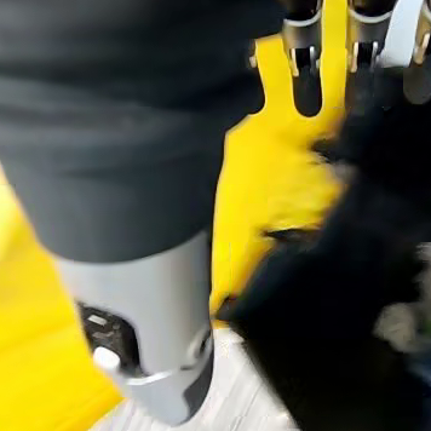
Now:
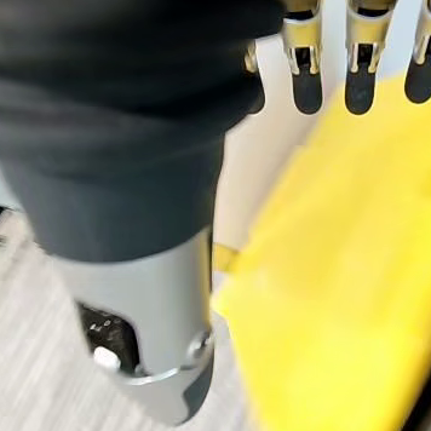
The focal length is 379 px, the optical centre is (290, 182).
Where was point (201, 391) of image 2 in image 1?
on the gripper
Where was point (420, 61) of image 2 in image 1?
on the gripper
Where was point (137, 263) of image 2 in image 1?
on the gripper
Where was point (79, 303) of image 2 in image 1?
on the gripper
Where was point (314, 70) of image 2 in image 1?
on the gripper
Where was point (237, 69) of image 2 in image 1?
on the gripper
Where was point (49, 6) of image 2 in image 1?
on the gripper
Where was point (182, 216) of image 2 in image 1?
on the gripper
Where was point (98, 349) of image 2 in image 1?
on the gripper
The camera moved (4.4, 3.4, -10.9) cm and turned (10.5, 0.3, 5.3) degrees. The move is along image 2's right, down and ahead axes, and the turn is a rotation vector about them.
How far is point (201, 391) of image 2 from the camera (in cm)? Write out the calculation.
In image 1: it moves with the camera, so can't triangulate
Depth by eye ≈ 9.2 cm
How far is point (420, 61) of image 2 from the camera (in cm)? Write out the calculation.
In image 1: it moves with the camera, so can't triangulate
Depth by eye ≈ 14.6 cm
